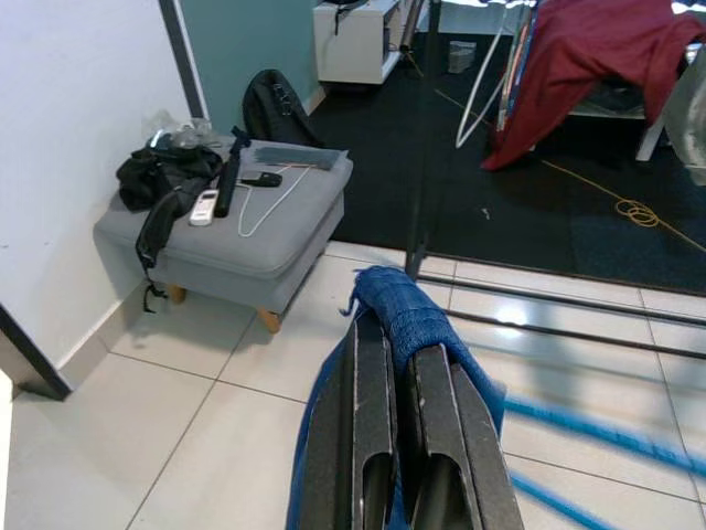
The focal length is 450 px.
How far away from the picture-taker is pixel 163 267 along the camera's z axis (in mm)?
1057

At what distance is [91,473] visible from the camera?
92.1cm

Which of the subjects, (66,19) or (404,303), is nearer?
(404,303)

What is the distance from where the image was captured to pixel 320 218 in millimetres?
1079

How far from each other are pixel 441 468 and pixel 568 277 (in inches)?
54.08

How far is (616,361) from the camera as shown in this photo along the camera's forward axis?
111.8 centimetres

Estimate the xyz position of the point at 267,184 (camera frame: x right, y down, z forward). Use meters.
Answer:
(-0.218, -0.189, 1.105)

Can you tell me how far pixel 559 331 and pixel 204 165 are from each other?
99.2cm

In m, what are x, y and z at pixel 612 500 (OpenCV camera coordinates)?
(0.522, 0.486, 0.900)

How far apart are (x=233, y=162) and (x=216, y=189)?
0.352ft

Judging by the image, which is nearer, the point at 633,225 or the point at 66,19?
the point at 66,19

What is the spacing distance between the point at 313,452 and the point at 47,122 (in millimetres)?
1098

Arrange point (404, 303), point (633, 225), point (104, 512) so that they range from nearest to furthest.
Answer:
point (404, 303) → point (104, 512) → point (633, 225)

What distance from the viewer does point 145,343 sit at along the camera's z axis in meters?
1.15

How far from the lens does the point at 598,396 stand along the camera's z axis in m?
1.05

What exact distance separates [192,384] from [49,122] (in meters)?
0.65

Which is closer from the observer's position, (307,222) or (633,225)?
(307,222)

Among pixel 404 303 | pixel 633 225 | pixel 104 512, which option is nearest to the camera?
pixel 404 303

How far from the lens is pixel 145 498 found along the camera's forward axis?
0.89 meters

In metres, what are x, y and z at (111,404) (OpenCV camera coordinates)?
(-0.566, 0.332, 1.030)

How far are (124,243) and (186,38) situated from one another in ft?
2.03

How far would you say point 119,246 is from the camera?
1126 millimetres

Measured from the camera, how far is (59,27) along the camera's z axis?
2.967 ft
